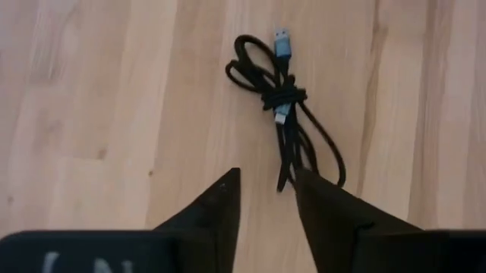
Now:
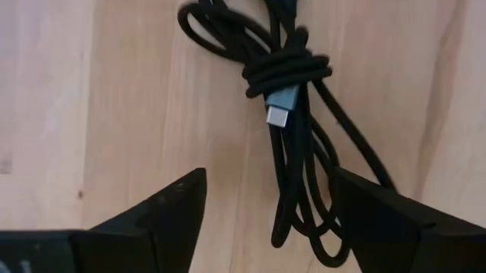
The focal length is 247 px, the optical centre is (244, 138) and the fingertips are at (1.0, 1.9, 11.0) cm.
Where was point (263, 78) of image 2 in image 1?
[273, 99]
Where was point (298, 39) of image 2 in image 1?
[289, 81]
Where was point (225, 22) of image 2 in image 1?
[252, 71]
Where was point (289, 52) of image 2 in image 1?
[285, 88]
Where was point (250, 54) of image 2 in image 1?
[265, 89]
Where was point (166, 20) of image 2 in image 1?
[212, 70]
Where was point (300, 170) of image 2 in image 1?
[292, 149]
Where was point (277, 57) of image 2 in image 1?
[279, 89]
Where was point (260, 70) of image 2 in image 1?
[272, 95]
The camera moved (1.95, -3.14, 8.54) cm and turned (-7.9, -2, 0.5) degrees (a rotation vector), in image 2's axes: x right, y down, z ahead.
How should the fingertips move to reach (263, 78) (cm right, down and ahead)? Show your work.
In image 1: (273, 99)
Lens distortion: small
With the camera's turn undone = (273, 99) rotated by (7.9, 2, -0.5) degrees = (282, 62)
Parallax in x = 282 - 263 = 19 px
Pixels from centre = 282 - 244 = 38 px
Depth = (focal length · move right - pixels from centre · move ahead) / parallax = (247 · 1.95 - 38 · 8.54) / 19 = (481.65 - 324.52) / 19 = 157.13 / 19 = 8.3 cm
Right of the camera = (x - centre x) · depth / focal length = (263 - 244) · 8.3 / 247 = 0.6 cm
Down from the camera = (y - centre y) · depth / focal length = (78 - 138) · 8.3 / 247 = -2.0 cm
From the fingertips = (right, down, depth) - fingertips = (0.6, -2.0, 8.3) - (1.0, 1.9, 11.0) = (-0.4, -3.9, -2.7) cm
Is that point where the fingertips would close? no
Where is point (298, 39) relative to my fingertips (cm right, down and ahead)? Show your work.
In image 1: (289, 81)
Lens distortion: small
With the camera's turn undone = (289, 81) rotated by (7.9, 2, -0.5) degrees = (299, 43)
Parallax in y = 43 - 39 = 4 px, too small to triangulate
Depth ≈ 10.0 cm
Right of the camera = (x - centre x) · depth / focal length = (298 - 244) · 10.0 / 247 = 2.2 cm
Down from the camera = (y - centre y) · depth / focal length = (39 - 138) · 10.0 / 247 = -4.0 cm
From the fingertips = (right, down, depth) - fingertips = (2.2, -4.0, 10.0) - (1.0, 1.9, 11.0) = (1.2, -5.9, -1.0) cm
Is that point where the fingertips would close? no
